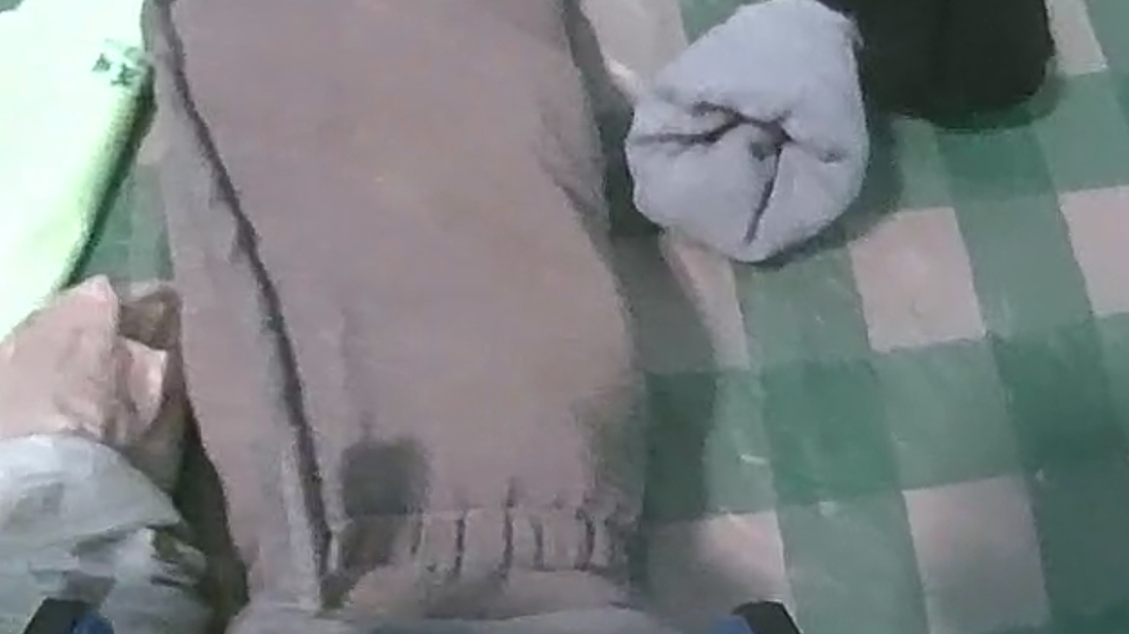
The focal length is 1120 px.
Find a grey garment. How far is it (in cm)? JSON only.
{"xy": [749, 136], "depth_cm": 24.0}
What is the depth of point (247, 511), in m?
0.218
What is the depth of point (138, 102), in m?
0.288
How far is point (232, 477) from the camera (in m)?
0.225
